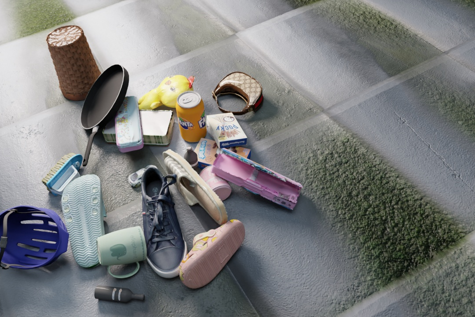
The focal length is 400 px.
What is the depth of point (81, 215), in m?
0.990
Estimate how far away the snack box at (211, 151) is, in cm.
113.0
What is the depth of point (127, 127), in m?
1.170
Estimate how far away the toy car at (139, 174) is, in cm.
112.5
